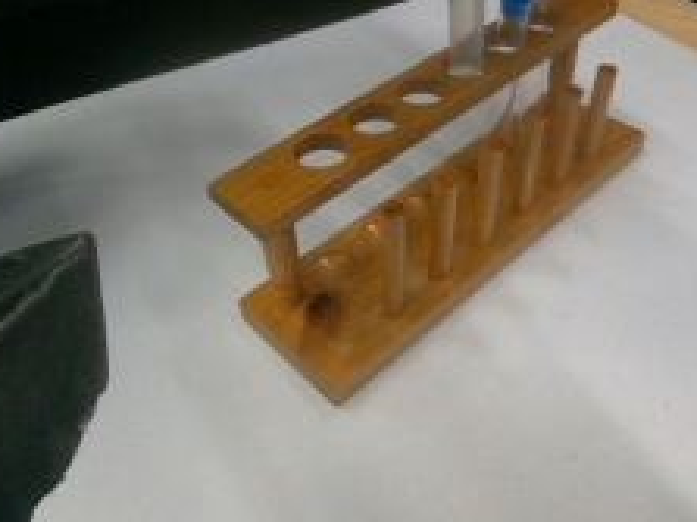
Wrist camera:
Prompt: camera distance: the spot at x=604, y=201 less than the spot at x=395, y=139?
Response: No

Prompt: Depth-wise, the spot at x=573, y=464 or the spot at x=639, y=314: which comes first?
Response: The spot at x=573, y=464

Prompt: How much distance separates the camera from the spot at x=382, y=470? Round it.
Response: 10 in

Prompt: quick q: the spot at x=623, y=382 farther from cam than the spot at x=548, y=270?
Response: No

Prompt: What is the true 3D distance from the spot at x=548, y=270 to the spot at x=623, y=382? Round it.
Response: 3 in

